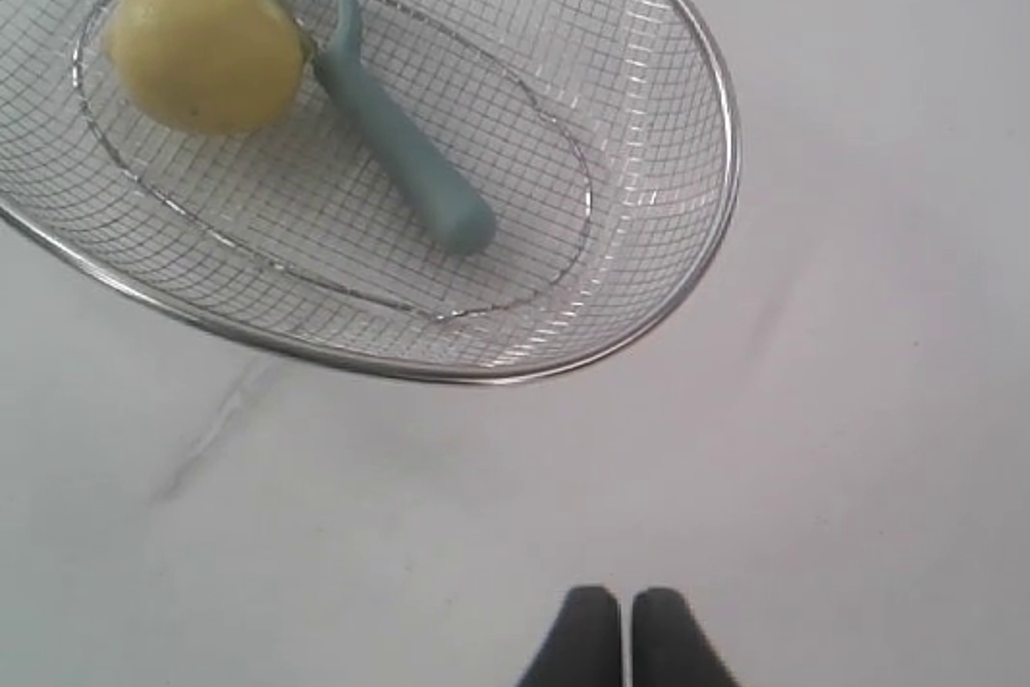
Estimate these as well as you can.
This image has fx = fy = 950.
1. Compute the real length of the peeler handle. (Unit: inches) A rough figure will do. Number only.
4
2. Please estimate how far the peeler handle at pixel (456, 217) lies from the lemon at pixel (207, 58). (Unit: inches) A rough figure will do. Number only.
4
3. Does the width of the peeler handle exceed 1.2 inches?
No
